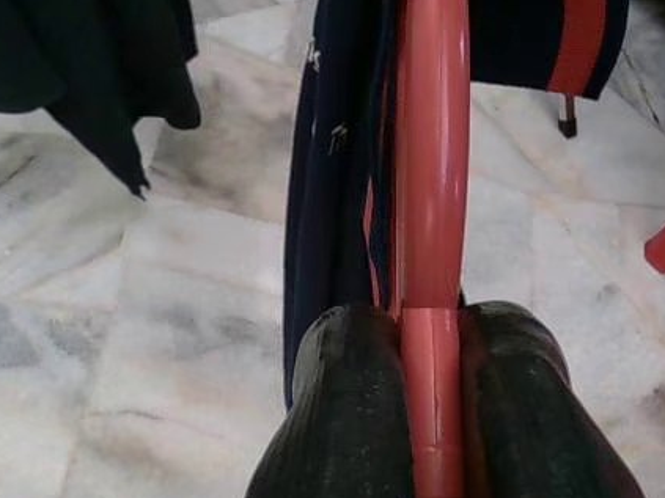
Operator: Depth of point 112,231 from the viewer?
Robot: 97.7 centimetres.
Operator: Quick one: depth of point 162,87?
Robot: 87.4 centimetres.
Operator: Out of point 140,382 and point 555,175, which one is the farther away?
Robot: Point 555,175.
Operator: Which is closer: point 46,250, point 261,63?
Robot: Point 46,250.
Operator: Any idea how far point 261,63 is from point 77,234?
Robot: 44.2 centimetres.
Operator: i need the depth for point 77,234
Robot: 97.7 centimetres.
